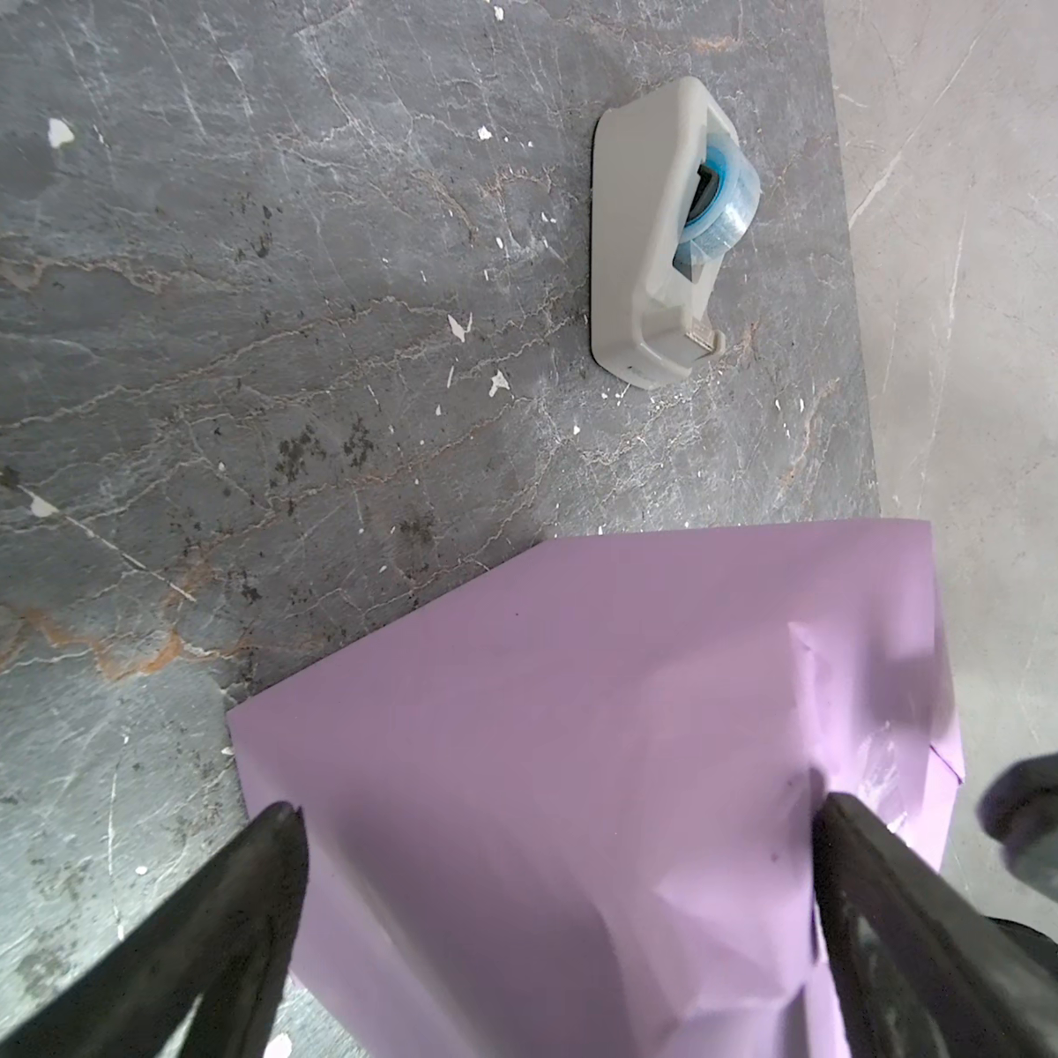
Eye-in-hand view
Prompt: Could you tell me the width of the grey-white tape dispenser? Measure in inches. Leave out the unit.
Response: 2.6

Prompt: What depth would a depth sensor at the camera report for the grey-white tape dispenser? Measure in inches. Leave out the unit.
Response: 9.9

